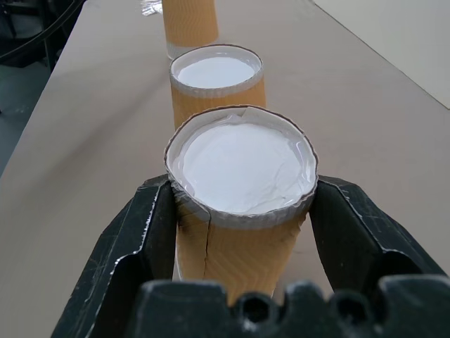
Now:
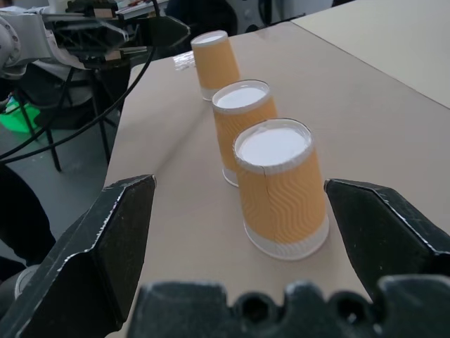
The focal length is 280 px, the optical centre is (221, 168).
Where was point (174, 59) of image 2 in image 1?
[140, 0]
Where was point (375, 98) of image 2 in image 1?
[380, 96]
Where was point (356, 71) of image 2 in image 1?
[358, 57]
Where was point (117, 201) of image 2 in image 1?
on the gripper
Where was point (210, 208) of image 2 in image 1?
hidden
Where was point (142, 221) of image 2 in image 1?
on the gripper
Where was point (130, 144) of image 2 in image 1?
[59, 103]
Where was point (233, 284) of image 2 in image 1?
out of view
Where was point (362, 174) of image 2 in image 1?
hidden
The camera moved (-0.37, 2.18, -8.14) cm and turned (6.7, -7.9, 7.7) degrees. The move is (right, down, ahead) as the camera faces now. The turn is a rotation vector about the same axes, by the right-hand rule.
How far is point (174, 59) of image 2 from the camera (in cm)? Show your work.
In image 1: (140, 0)
Lens distortion: small
Without the rotation = (140, 0) rotated by (-6.7, 7.9, -7.7) degrees = (166, 55)
Disparity in x = 166 − 174 = -8 px, too small to triangulate
Estimated depth ≈ 65.7 cm
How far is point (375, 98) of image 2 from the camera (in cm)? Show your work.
In image 1: (380, 96)
Lens distortion: small
Without the rotation = (380, 96) rotated by (-6.7, 7.9, -7.7) degrees = (420, 101)
Disparity in x = 420 − 375 = 45 px
Pixels from centre = 420 − 221 = 199 px
Depth = (focal length × move right − pixels from centre × move ahead) ÷ disparity = (280 × (-0.37) − 199 × (-8.14)) ÷ 45 = (-103.6 − (-1619.86)) ÷ 45 = 1516.26 ÷ 45 = 33.7 cm
